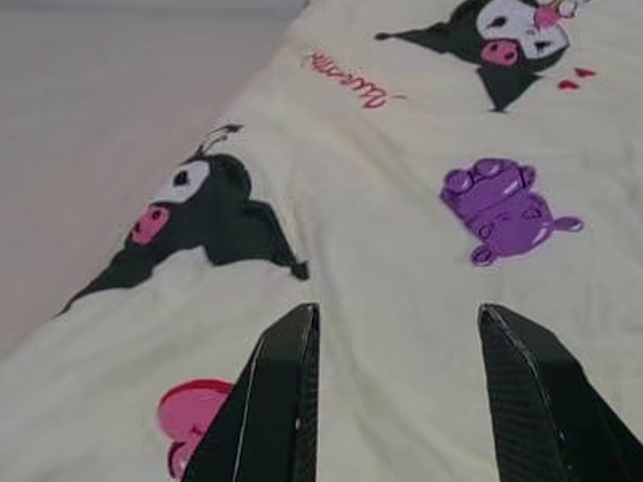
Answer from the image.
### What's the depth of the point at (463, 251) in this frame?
50.1 centimetres from the camera.

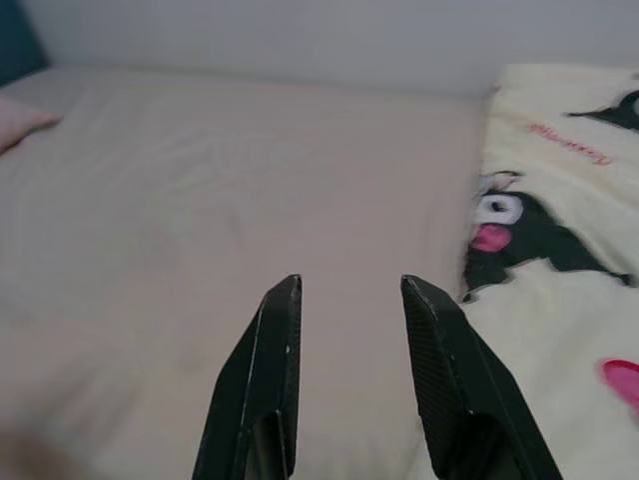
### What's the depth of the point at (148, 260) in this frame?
57.5 centimetres from the camera.

